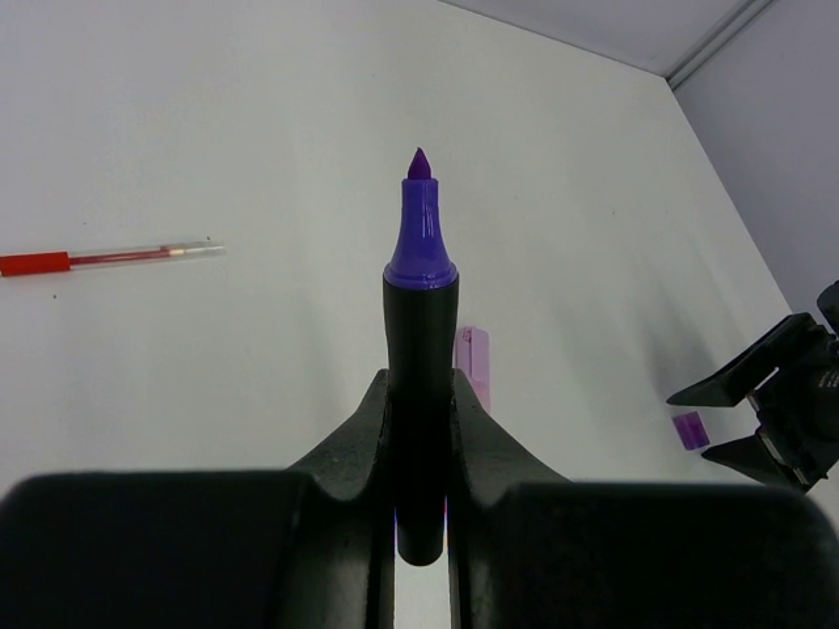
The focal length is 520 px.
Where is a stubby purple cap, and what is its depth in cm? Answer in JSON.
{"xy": [691, 430], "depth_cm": 46.1}
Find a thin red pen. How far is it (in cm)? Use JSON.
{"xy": [106, 257], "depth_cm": 28.8}
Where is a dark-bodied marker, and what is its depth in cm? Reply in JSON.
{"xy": [420, 329], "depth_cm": 11.0}
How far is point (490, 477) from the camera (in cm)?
7.6
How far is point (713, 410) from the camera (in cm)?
49.6
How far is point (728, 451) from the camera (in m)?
0.436
